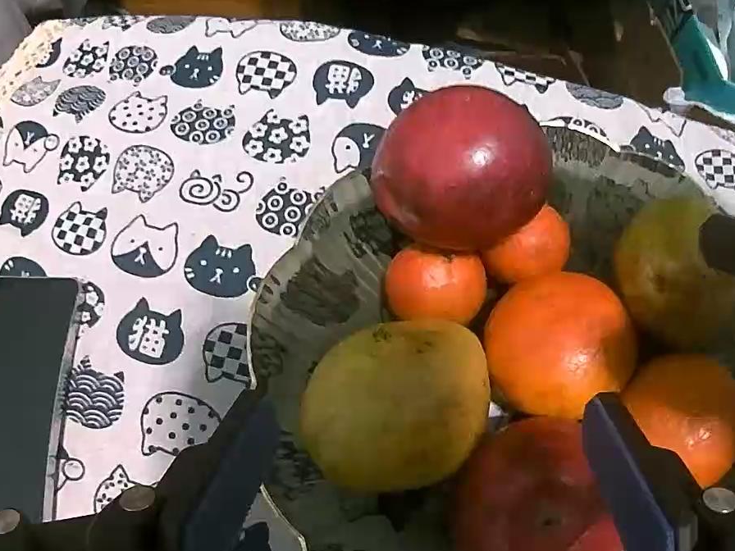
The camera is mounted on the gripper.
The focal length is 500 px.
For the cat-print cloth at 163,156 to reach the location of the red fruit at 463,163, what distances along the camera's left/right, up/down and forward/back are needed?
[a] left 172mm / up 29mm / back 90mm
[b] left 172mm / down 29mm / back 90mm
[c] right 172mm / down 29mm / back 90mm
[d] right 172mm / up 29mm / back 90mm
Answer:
c
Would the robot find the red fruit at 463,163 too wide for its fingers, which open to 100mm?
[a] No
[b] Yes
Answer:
a
